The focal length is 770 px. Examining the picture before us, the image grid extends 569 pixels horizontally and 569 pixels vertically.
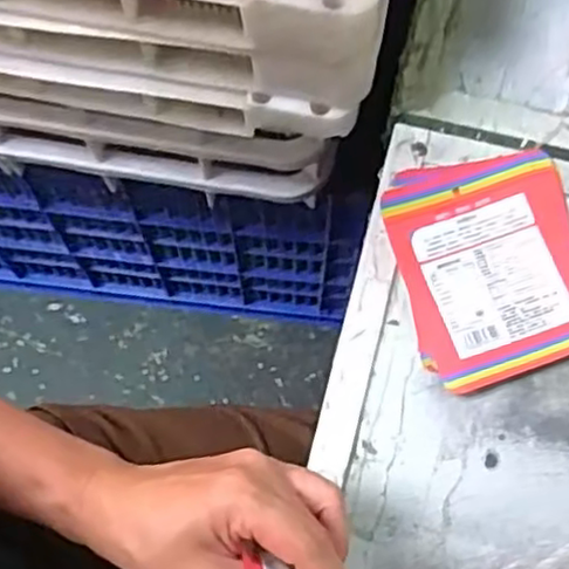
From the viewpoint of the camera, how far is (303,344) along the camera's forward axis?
1.168m

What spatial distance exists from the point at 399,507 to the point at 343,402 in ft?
0.255

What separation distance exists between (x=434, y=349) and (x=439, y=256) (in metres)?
0.062

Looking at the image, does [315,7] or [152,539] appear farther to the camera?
[315,7]

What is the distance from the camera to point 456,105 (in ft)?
1.878

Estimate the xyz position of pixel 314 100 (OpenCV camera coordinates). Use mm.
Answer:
(21, -121, 557)

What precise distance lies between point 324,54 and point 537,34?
182 mm

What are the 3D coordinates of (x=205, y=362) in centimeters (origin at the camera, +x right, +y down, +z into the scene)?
(-12.0, 12.3, 118.0)

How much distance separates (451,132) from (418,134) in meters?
0.023

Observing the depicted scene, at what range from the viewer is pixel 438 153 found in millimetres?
565

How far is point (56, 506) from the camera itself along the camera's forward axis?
36.3cm

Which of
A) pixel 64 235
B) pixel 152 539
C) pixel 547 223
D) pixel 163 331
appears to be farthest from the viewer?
pixel 163 331

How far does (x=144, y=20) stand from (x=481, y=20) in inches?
9.41

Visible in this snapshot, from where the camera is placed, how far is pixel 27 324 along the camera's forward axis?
1176mm

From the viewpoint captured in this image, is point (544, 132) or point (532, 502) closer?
point (532, 502)

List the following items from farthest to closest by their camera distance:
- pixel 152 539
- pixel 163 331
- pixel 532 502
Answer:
1. pixel 163 331
2. pixel 532 502
3. pixel 152 539

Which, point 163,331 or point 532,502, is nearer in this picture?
point 532,502

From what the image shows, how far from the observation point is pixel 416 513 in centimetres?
46.9

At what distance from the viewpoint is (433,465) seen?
0.482 meters

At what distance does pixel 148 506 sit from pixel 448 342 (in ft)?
0.752

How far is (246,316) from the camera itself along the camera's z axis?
118.0 cm

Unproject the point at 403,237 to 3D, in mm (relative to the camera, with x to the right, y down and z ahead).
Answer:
(78, -28, 517)

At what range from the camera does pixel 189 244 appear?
3.220 feet
